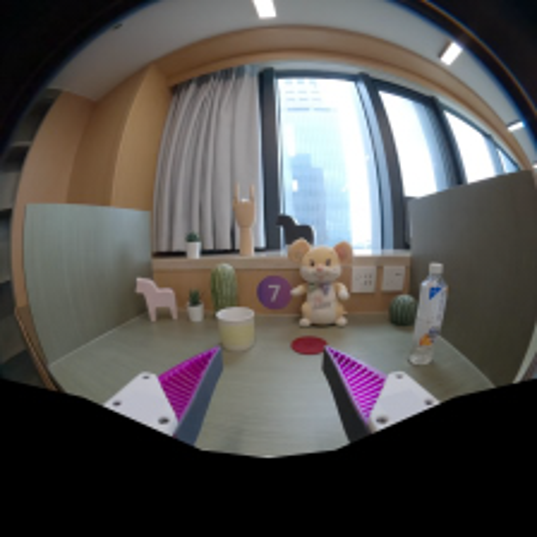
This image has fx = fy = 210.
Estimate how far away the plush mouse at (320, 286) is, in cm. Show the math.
Physical size ≈ 21.4 cm
Opposite edges: (320, 248), (320, 322)
Size in the image = 322 − 248 = 74 px
Depth = focal length × physical size / size in the image = 210 × 21.4 / 74 = 60.7 cm
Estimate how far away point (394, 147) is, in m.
1.01
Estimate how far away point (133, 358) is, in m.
0.39
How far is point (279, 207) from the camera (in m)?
1.17
